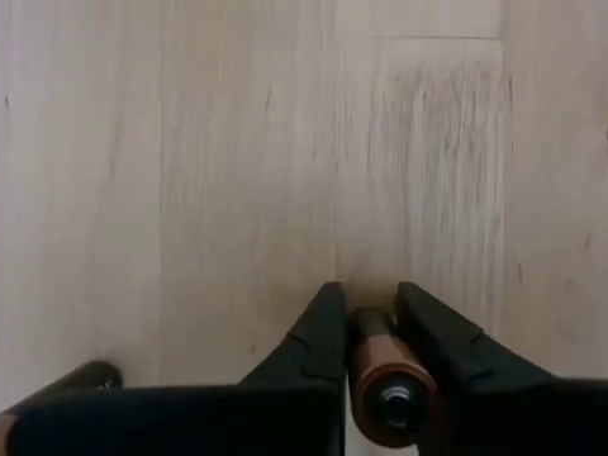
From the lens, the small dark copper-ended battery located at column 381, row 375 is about 7 centimetres away.
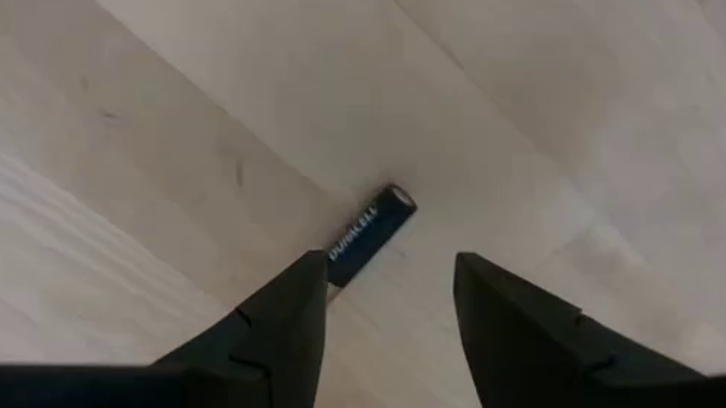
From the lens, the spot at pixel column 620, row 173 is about 13 centimetres away.
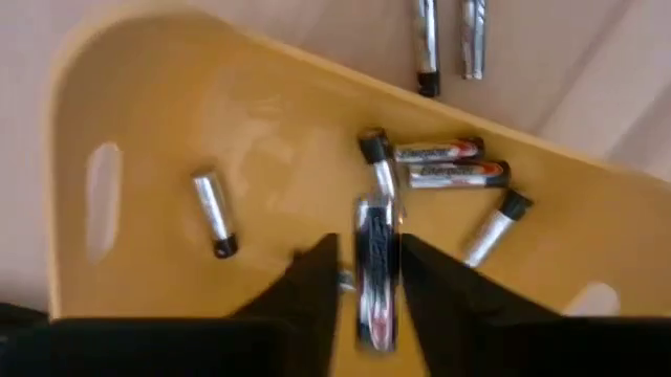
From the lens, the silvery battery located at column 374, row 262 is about 10 centimetres away.
